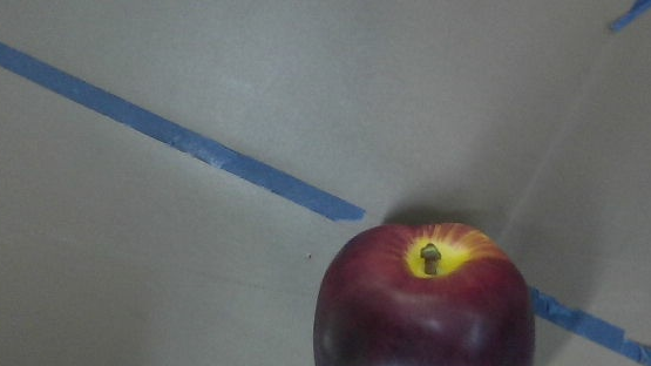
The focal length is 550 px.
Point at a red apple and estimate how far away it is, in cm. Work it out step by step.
Pixel: (424, 326)
Edge pixels: (314, 354), (531, 354)
Size in the image = 531 - 314 = 217 px
True size ≈ 6.8 cm
Depth = focal length · true size / size in the image = 550 · 6.8 / 217 = 17.2 cm
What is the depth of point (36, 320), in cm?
26.8
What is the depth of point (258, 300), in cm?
23.8
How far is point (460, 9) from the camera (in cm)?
18.6
